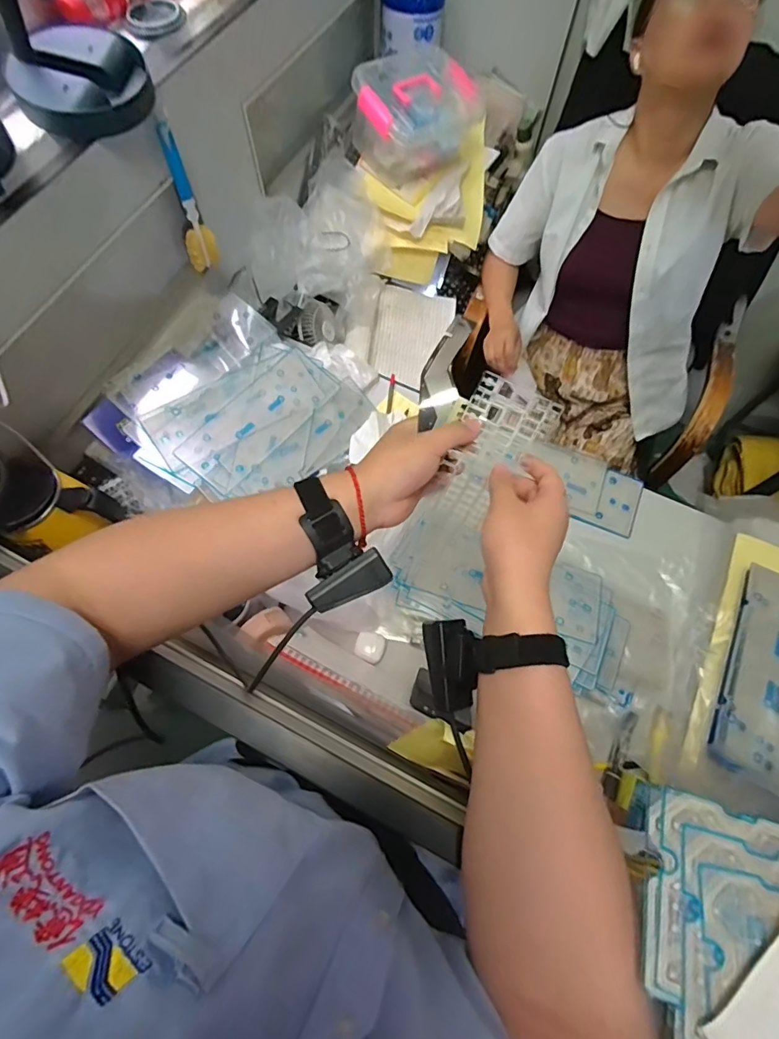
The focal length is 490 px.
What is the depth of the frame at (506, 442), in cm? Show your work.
Opposite edges: (530, 389), (445, 510)
Actual span ≈ 13.6 cm
Apparent span = √((530 - 445)² + (510 - 389)²) = 148 px
Distance = focal length · actual span / apparent span = 490 · 13.6 / 148 = 45.0 cm
